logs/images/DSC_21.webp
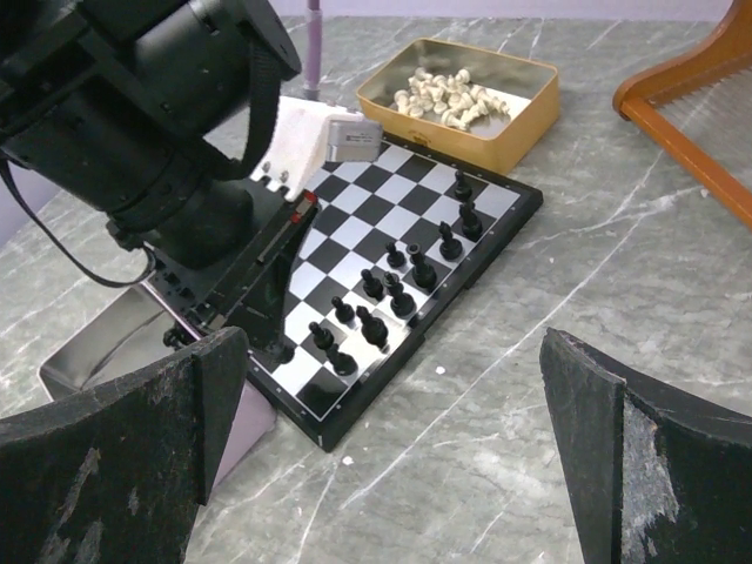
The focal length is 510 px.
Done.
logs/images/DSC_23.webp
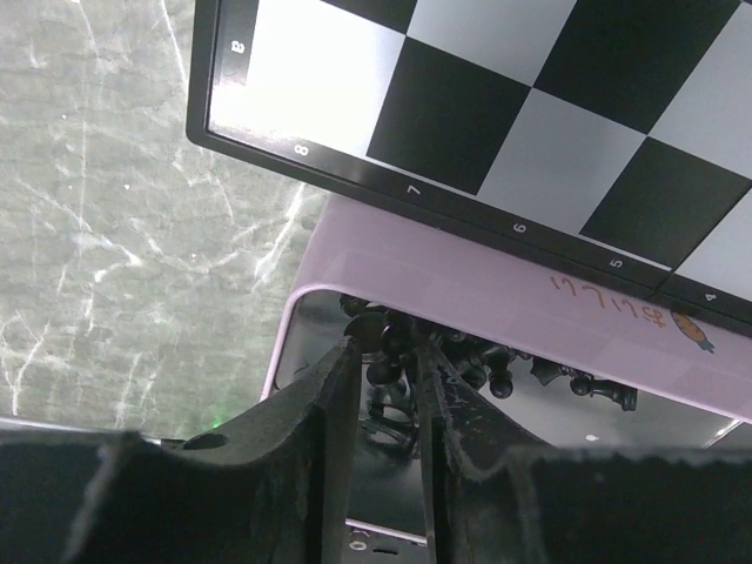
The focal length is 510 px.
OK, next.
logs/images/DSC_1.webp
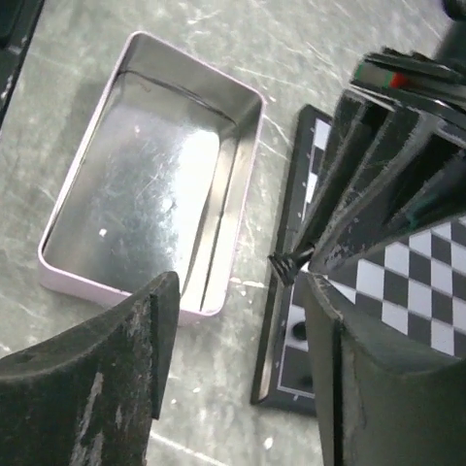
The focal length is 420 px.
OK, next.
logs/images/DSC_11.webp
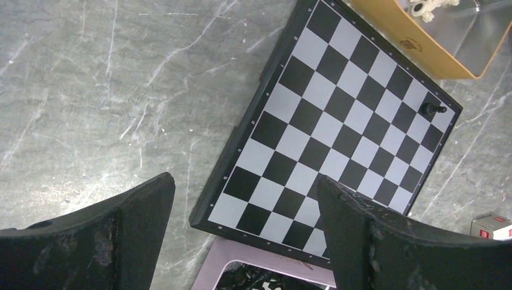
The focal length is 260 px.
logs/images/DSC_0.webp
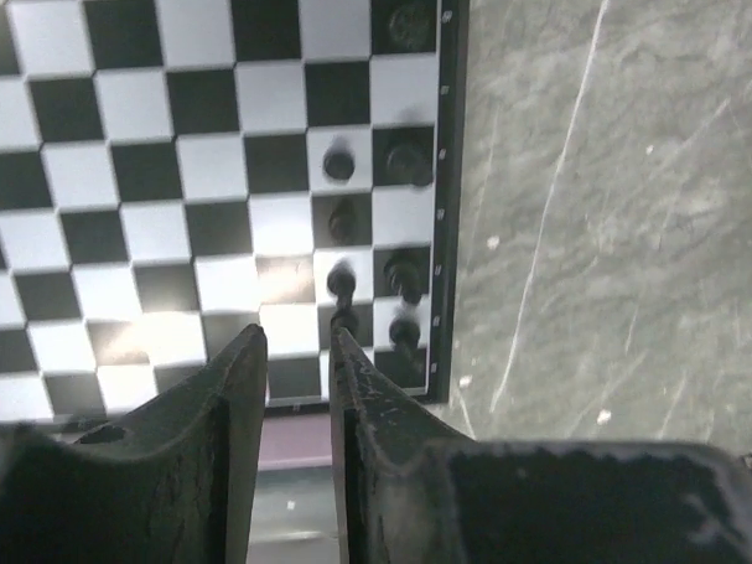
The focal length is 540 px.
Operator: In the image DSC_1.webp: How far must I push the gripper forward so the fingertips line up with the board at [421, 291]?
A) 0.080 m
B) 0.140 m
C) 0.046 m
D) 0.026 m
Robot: B
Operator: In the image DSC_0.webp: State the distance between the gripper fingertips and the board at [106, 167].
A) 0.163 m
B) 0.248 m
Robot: A
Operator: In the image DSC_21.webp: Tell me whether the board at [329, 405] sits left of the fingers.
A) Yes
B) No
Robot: A
